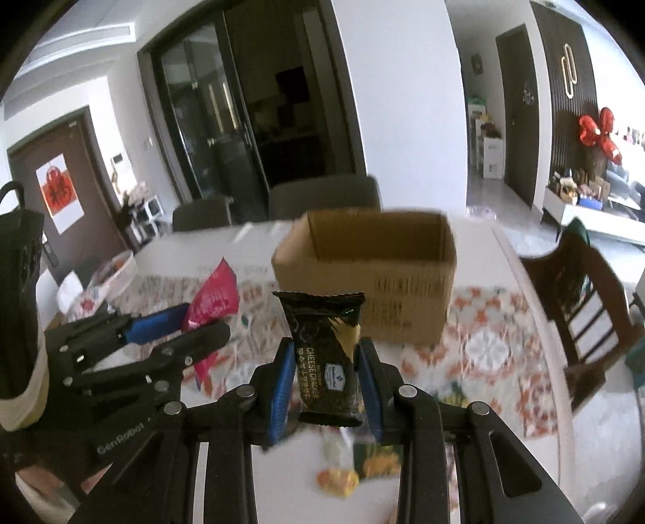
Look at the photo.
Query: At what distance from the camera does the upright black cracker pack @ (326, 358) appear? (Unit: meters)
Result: 0.106 meters
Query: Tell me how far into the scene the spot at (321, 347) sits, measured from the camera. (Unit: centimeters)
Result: 10.7 centimeters
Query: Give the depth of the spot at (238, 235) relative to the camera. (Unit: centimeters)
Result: 78.3 centimeters
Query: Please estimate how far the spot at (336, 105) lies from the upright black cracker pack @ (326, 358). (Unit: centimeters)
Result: 153.3 centimeters
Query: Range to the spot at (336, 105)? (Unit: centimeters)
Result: 121.6 centimeters
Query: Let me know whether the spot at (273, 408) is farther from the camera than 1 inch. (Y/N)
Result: Y
